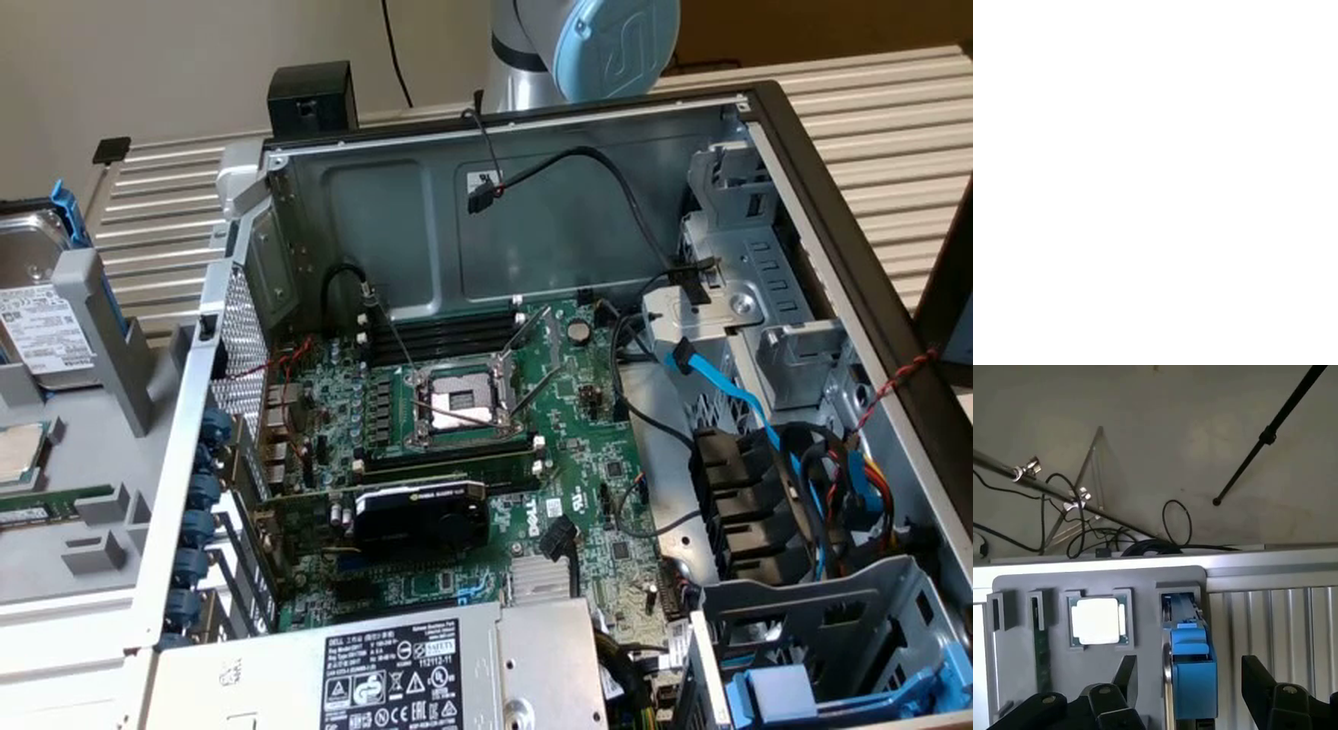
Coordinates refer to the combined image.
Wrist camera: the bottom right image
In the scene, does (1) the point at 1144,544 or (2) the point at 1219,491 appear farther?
(2) the point at 1219,491

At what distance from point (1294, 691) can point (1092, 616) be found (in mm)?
208

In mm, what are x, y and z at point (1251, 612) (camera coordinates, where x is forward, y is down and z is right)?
(291, 64, 94)

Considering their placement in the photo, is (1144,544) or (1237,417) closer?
(1144,544)

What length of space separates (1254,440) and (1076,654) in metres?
1.083

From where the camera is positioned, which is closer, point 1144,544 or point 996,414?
point 1144,544

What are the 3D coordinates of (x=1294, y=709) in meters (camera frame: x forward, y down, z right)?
(0.085, 0.048, 0.041)

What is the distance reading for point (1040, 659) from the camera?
0.276 metres

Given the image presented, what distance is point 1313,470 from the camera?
111.7cm

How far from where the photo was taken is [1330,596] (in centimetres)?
28.7

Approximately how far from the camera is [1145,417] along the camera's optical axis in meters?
1.148

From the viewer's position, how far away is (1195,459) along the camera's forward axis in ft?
3.733

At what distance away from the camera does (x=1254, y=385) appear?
1.133 metres

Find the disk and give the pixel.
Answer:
[1193,673]

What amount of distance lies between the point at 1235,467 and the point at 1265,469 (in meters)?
0.117

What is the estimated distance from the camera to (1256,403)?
3.712 feet

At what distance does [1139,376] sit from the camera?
1150 mm

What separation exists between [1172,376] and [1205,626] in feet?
3.962
